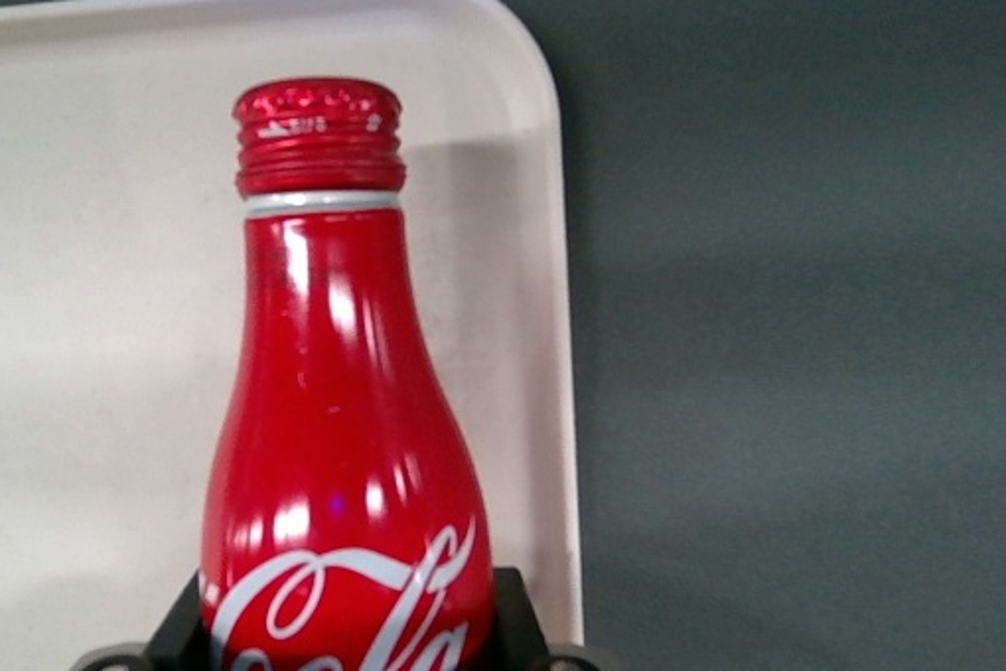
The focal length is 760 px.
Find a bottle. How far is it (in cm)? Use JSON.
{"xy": [346, 569], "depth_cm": 11.2}
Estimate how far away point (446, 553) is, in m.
0.117
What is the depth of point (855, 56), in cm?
17.5
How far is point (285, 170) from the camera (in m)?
0.118
